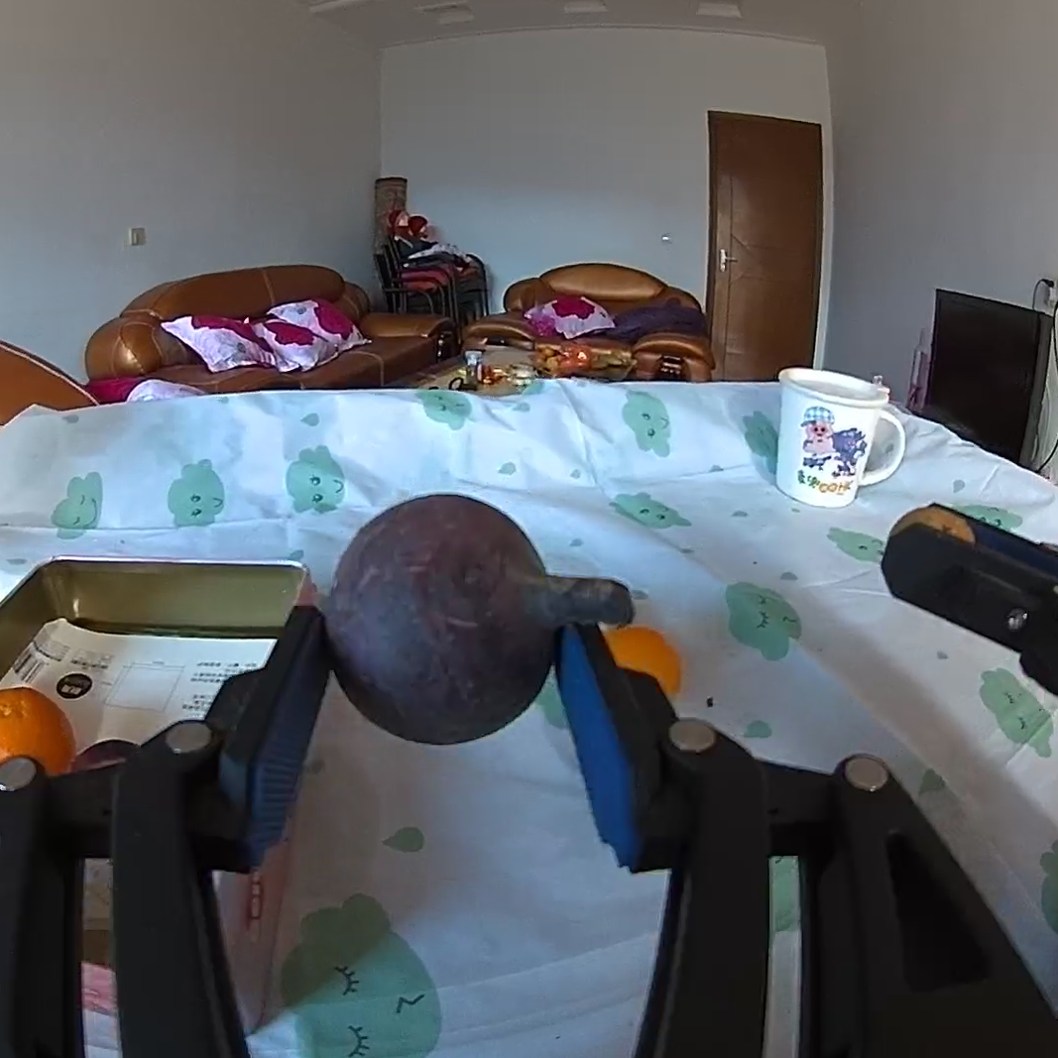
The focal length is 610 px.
Which would be the incorrect pick if the instruction was 'take the one on the left in this view', the dark purple round fruit at (444, 610) or the white mug? the white mug
After turning the printed photo 360 degrees, which side of the white mug is the dark purple round fruit at (444, 610) on, right or left? left
Would the white mug lead if the white mug and the dark purple round fruit at (444, 610) got reeled in toward the camera together? no
A laser rangefinder at the camera fires one pulse that strikes both the white mug and the dark purple round fruit at (444, 610). Does the reflection off the white mug come back later? yes
